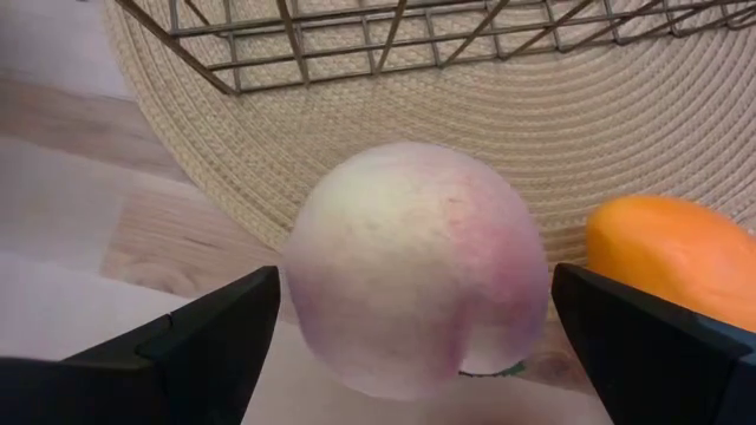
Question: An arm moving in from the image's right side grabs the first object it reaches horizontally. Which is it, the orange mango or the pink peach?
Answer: the orange mango

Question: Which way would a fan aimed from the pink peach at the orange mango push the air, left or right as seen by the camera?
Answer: right

